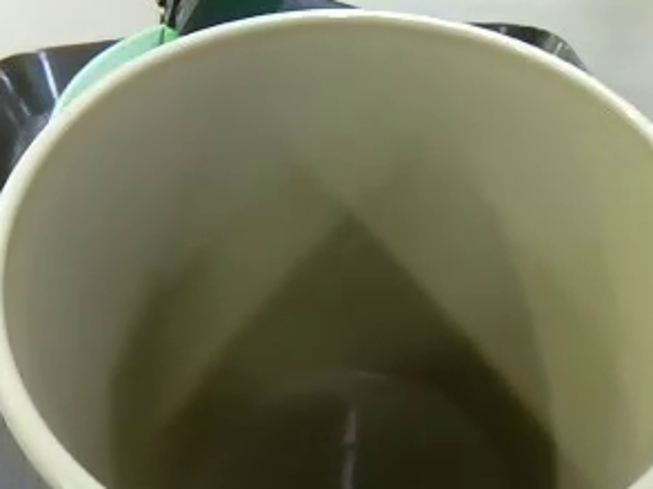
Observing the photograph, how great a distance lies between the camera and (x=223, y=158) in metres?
0.127

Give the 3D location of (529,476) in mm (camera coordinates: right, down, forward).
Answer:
(39, 45, 148)

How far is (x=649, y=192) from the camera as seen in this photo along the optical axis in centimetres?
10.2

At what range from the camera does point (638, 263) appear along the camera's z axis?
0.349ft

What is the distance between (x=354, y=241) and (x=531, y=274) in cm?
3.3

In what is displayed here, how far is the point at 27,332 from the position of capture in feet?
0.295

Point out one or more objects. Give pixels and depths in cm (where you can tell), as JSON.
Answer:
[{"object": "tan cup", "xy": [363, 387], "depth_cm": 17.1}, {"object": "mint bowl", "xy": [121, 61]}]

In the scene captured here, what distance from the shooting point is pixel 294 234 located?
0.143 metres

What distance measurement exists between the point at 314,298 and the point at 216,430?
35 millimetres

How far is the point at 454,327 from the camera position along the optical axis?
0.151m

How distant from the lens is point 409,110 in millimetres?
127

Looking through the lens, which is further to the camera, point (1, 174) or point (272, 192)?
point (1, 174)

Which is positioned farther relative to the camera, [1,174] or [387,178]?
[1,174]

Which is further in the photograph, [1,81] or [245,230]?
[1,81]

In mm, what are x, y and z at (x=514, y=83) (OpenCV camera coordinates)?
(28, -24, 117)

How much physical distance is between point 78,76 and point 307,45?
0.250m

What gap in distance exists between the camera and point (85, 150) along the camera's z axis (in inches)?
4.09

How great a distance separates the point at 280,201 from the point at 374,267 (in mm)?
23
